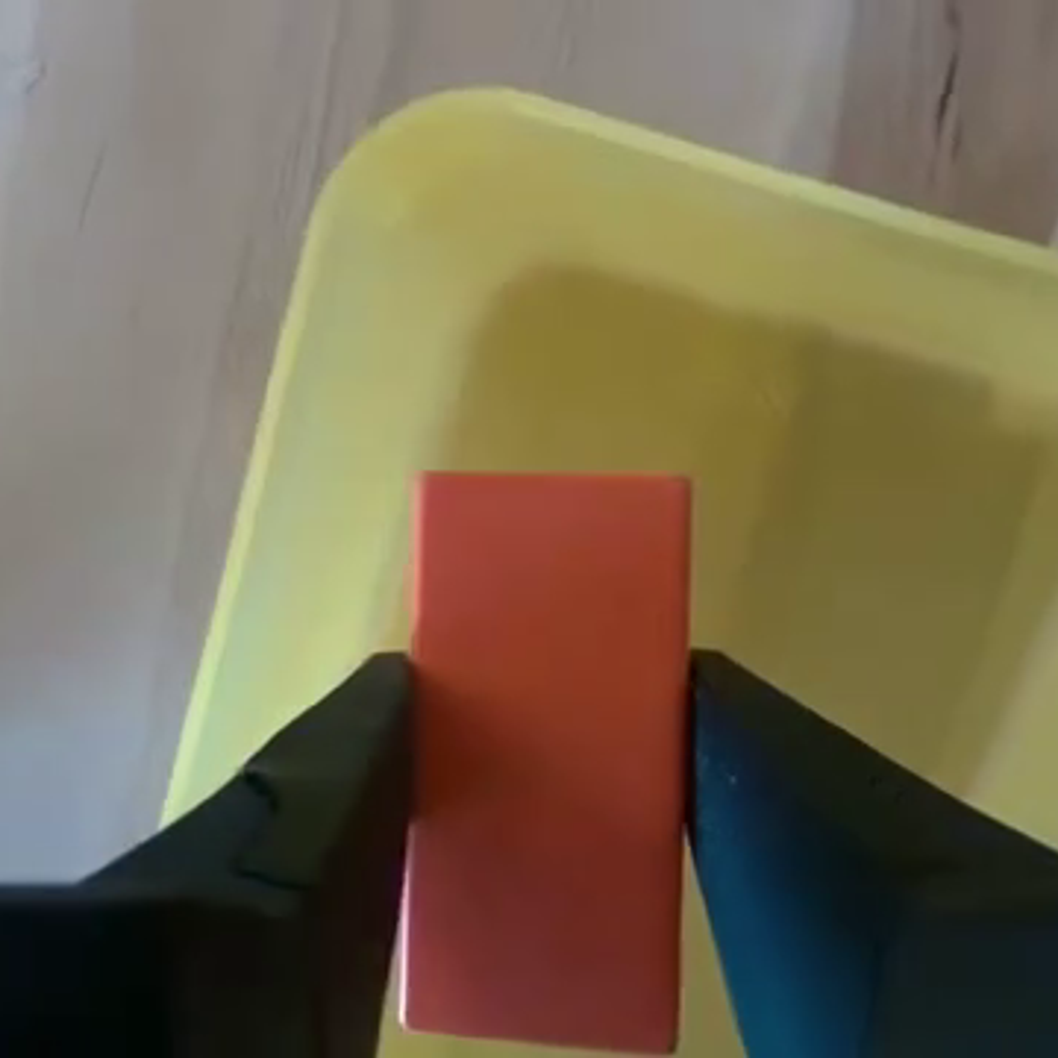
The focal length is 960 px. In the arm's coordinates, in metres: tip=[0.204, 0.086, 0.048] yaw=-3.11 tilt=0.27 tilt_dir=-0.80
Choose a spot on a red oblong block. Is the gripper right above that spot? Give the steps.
Red oblong block: at (551, 642)
Where the gripper would land: (549, 704)
Offset right in the picture ~ 0.000 m
Offset up in the picture ~ 0.010 m
Picture right, in the arm's axes = (cos(yaw), sin(yaw)) = (cos(-3.11), sin(-3.11)) = (-1.000, -0.032)
Picture up, in the arm's axes = (-sin(yaw), cos(yaw)) = (0.032, -1.000)
Move = offset right * picture right + offset up * picture up = 0.000 * (-1.000, -0.032) + 0.010 * (0.032, -1.000) = (0.000, -0.010) m
Target = tip + move = (0.204, 0.086) + (0.000, -0.010) = (0.204, 0.076) m
Distance to move = sqrt(0.000**2 + (-0.010)**2) = 0.010 m
Lined up (within 0.02 m)? 0.010 < 0.02, so yes
